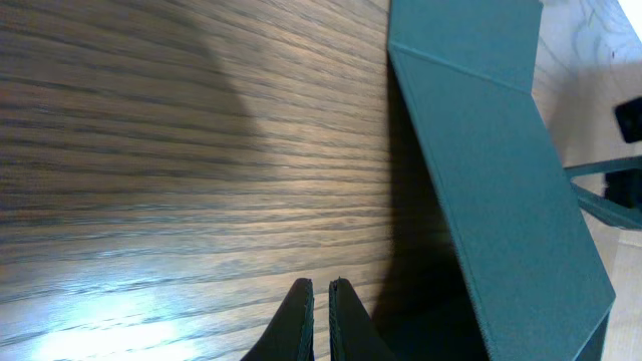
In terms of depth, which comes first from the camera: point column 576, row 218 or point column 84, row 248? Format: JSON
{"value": "point column 84, row 248"}
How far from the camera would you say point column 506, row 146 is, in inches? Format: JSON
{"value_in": 8.4}
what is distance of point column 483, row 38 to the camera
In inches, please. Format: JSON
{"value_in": 9.1}
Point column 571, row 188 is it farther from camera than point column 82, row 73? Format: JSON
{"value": true}
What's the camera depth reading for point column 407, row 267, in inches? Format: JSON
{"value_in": 8.2}
